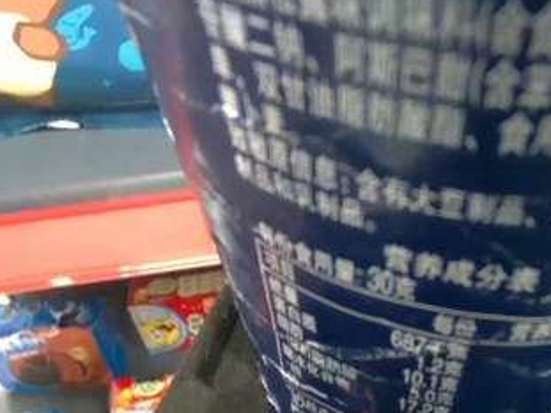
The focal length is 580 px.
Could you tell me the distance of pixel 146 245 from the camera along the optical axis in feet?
1.005

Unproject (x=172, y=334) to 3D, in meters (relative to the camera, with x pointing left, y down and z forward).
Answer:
(0.108, 0.139, 0.650)

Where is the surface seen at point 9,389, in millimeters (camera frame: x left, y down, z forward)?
(286, 200, 675)

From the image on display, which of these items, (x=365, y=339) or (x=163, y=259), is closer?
(x=365, y=339)

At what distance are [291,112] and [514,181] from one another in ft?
0.050

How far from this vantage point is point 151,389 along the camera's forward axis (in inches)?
23.34

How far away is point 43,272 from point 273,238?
0.935 feet

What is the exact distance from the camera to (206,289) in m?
0.618

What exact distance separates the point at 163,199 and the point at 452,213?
26.7 centimetres

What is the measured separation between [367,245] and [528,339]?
0.058 ft

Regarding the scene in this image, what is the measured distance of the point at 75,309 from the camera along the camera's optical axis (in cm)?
61.2

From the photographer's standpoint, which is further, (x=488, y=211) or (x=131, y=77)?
(x=131, y=77)

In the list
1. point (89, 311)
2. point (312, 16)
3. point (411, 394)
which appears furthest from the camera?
point (89, 311)

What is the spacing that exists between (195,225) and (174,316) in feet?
1.162

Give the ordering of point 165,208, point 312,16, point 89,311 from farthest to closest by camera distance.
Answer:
point 89,311 → point 165,208 → point 312,16

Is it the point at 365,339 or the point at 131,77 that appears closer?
the point at 365,339

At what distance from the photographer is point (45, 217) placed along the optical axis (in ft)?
0.983

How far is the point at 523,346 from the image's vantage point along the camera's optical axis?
0.049 metres

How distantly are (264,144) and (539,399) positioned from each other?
39mm

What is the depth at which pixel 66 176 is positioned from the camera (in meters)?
0.313

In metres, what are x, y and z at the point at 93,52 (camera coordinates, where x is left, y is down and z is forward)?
(0.085, -0.073, 0.302)

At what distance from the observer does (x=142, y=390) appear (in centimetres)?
59.5

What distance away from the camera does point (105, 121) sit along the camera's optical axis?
334 millimetres
